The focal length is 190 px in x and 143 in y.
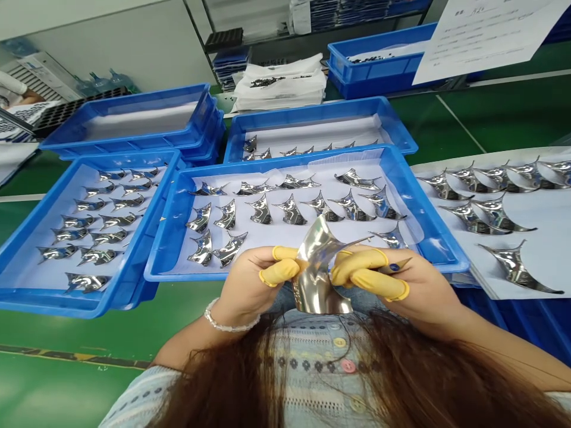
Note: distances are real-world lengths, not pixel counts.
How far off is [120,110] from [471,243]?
128.9cm

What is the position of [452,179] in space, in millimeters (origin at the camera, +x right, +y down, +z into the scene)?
(392, -108, 483)

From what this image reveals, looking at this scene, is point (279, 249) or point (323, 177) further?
point (323, 177)

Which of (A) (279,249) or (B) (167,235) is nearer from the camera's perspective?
(A) (279,249)

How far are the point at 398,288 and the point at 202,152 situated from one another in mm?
683

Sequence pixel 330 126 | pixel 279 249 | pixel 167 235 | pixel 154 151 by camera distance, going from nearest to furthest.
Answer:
pixel 279 249 → pixel 167 235 → pixel 154 151 → pixel 330 126

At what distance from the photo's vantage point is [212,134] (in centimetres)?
66.5

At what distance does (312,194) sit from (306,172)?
0.094 m

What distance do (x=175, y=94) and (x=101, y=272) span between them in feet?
2.751

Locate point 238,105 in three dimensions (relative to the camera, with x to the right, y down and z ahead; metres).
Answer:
(-0.204, -0.620, 0.784)

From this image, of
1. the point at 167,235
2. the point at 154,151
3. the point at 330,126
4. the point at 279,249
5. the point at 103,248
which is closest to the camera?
the point at 279,249

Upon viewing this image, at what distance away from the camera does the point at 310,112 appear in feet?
2.337

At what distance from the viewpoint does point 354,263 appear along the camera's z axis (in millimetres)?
157

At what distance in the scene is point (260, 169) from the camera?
0.551 metres

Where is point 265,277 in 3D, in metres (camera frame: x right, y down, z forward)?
(-0.018, 0.074, 0.162)

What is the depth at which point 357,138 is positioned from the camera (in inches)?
25.90

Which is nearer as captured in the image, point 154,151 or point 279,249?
point 279,249

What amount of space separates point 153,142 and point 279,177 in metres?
0.424

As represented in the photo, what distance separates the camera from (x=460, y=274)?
41.9 cm

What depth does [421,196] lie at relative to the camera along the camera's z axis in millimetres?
384

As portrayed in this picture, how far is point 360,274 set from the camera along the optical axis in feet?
0.472

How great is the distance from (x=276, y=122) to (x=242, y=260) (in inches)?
30.44

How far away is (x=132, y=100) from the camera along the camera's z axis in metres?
0.684
